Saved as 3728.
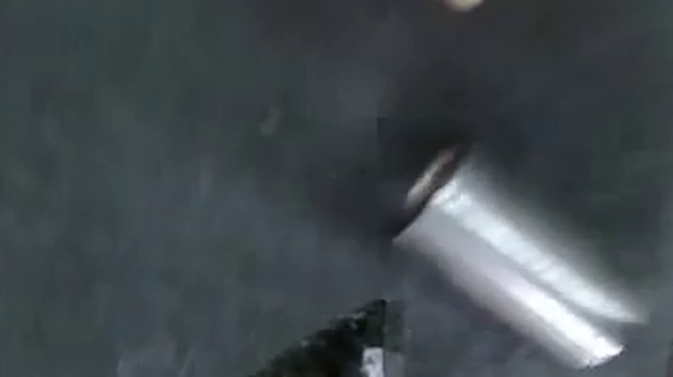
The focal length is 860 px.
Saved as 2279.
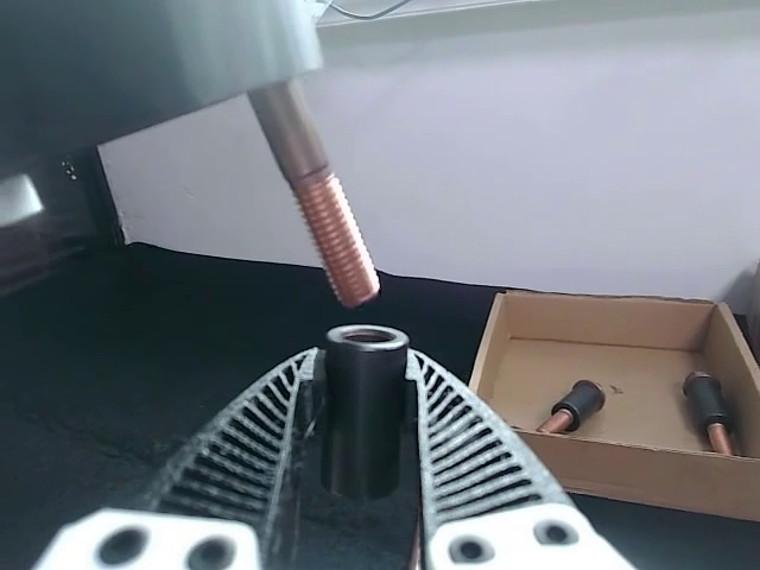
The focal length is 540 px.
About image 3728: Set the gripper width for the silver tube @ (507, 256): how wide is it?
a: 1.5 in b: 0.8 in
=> b
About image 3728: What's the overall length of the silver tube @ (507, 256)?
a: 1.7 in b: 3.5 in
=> a
